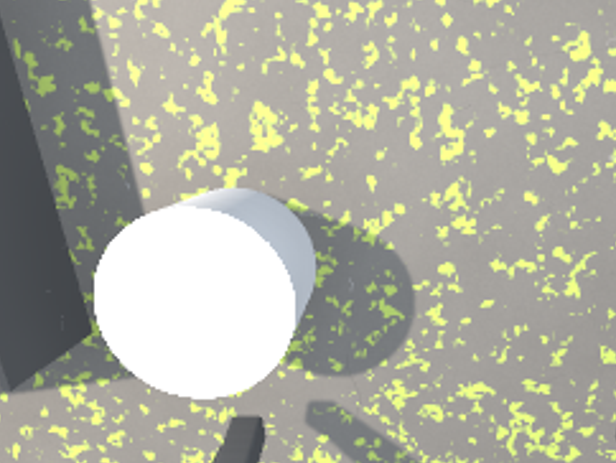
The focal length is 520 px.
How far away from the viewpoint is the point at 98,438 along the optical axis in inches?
5.46

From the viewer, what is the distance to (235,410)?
0.131 meters

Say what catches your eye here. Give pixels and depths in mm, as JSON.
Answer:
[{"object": "cap", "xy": [204, 291], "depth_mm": 95}]

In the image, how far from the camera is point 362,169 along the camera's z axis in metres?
0.114

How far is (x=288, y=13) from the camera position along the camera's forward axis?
11.0 cm
